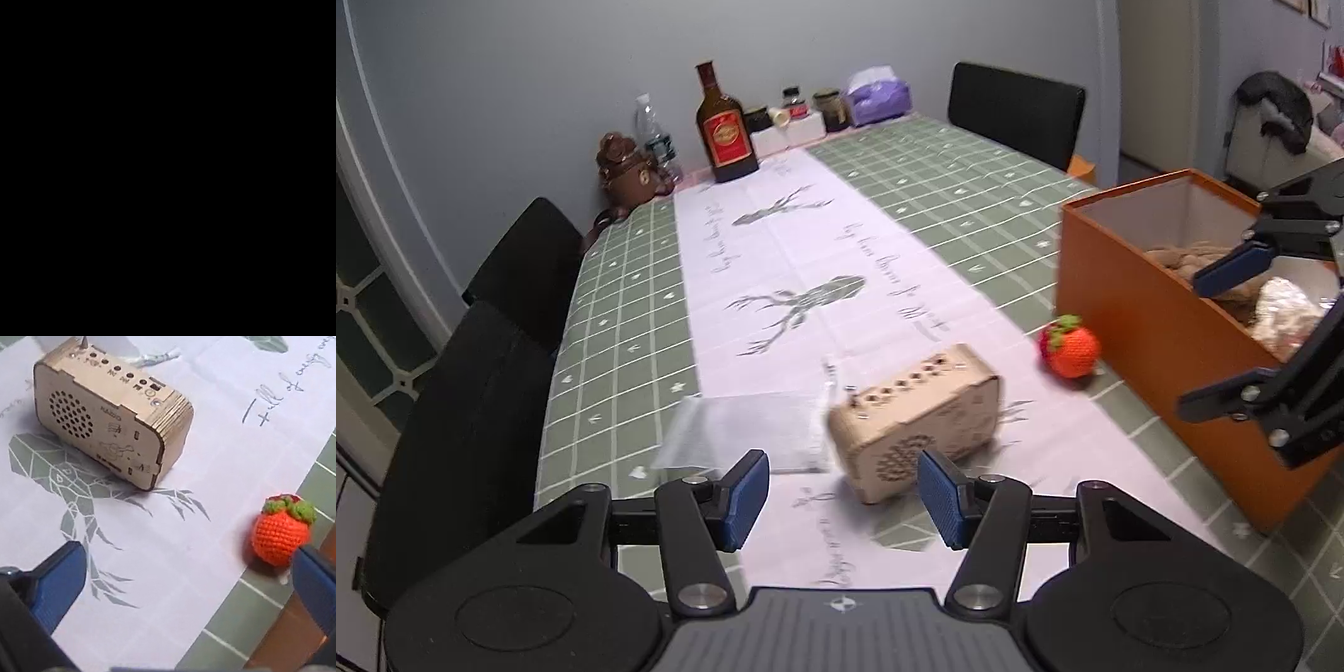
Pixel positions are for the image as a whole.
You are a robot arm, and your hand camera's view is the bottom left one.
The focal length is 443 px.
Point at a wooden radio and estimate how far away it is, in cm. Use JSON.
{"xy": [113, 418], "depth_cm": 29.0}
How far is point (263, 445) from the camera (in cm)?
38.6
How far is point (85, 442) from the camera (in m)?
0.32
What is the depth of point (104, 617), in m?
0.26
